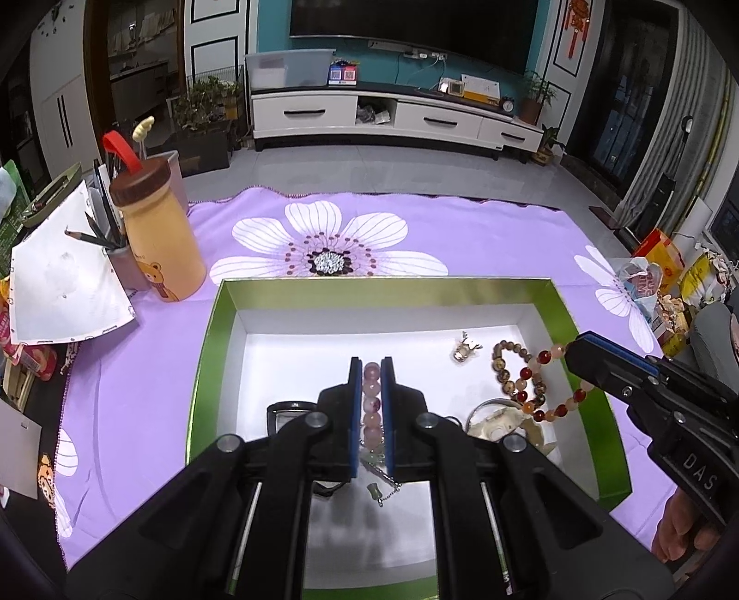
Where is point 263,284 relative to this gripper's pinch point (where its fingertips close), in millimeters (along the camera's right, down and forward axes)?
(-74, -40, 59)

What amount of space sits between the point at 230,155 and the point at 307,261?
4.982 ft

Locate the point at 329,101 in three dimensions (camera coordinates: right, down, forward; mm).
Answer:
(-227, -1074, 1322)

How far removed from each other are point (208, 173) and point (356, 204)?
137.5cm

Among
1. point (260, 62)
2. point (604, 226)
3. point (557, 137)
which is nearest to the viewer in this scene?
point (260, 62)

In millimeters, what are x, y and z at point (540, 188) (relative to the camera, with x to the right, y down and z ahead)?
(1191, -725, 1623)

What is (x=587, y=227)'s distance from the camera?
138.9cm

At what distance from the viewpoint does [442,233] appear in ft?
1.196

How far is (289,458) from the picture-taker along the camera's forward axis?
6.2 centimetres

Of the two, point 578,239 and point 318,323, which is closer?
point 318,323

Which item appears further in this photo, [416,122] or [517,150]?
[517,150]

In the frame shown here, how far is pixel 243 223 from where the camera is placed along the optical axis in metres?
0.337

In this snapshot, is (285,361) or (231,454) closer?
(231,454)

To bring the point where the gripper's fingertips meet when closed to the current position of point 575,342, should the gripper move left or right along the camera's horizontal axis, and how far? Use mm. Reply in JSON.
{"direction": "right", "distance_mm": 100}

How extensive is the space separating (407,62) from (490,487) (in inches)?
82.95

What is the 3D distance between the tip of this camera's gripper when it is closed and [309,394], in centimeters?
10.1

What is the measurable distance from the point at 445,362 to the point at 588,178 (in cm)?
278.0

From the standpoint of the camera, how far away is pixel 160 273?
0.217 metres

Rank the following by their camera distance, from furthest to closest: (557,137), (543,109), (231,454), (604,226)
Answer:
(557,137) > (543,109) > (604,226) > (231,454)

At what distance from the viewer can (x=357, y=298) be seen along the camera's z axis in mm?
209

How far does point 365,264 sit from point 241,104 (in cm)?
167.3

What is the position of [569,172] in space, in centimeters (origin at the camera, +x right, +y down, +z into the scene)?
(195.9, -117.2, 208.6)

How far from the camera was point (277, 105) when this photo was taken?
1266 millimetres

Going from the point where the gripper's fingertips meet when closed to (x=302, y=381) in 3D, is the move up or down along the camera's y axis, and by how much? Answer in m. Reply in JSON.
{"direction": "down", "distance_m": 0.036}

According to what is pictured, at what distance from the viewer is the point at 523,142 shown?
1.684m

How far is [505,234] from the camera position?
0.386 metres

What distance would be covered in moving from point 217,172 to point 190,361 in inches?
58.14
